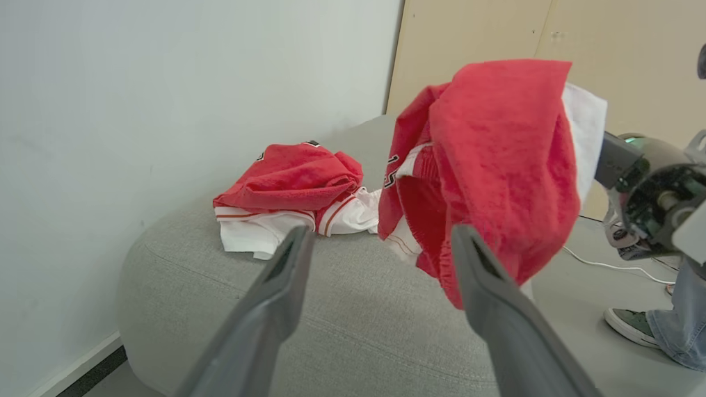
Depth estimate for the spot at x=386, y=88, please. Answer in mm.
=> 1621 millimeters
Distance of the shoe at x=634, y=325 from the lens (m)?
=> 0.797 meters
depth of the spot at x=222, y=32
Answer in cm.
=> 64.6 centimeters
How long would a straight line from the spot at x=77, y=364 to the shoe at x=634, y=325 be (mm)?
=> 1198 millimeters
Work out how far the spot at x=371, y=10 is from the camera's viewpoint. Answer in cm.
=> 120.2 centimeters
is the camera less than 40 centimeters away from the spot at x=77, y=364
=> no
